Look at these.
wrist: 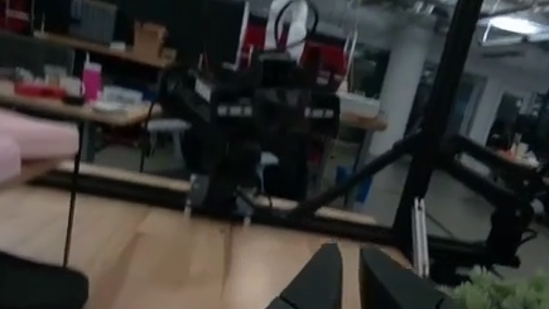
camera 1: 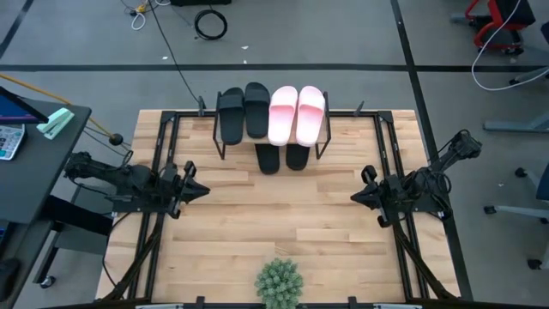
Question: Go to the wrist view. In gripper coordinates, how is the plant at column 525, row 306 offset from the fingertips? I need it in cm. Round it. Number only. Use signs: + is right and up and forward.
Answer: [18, -16, 21]

